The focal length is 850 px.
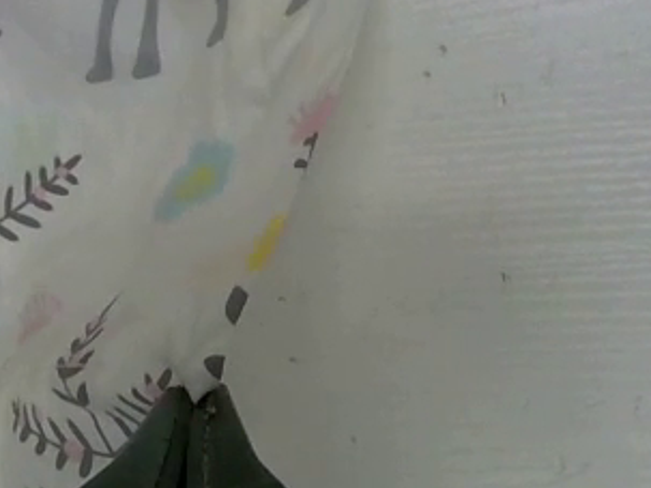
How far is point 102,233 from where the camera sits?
0.234m

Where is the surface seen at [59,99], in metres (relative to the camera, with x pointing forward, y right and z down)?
(0.231, -0.074, -0.040)

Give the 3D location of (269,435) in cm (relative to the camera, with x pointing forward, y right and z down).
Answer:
(24.2, -1.6, 5.5)

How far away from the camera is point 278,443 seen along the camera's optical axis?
0.242 meters

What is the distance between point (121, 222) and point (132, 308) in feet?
0.081

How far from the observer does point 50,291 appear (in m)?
0.241

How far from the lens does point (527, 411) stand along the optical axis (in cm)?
22.9

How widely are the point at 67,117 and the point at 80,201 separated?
2.3 centimetres

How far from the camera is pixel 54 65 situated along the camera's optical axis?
23.0 centimetres

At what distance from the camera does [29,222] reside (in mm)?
239

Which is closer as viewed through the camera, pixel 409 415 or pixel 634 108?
pixel 634 108

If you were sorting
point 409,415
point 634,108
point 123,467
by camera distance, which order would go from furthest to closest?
point 409,415
point 634,108
point 123,467

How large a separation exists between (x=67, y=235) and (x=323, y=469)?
0.099m

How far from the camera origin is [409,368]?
0.761ft

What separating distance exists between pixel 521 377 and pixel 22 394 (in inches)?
5.75

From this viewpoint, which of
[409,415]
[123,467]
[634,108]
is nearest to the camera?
[123,467]

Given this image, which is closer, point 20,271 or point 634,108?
point 634,108

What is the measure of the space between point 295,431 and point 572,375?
7.6cm

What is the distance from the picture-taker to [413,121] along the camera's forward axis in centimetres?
22.1

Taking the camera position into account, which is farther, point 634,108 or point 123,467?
point 634,108

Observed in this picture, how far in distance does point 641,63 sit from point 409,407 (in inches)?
4.06

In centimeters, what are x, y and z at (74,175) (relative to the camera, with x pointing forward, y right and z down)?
(23.3, -7.0, -1.9)

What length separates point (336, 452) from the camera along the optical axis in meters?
0.240
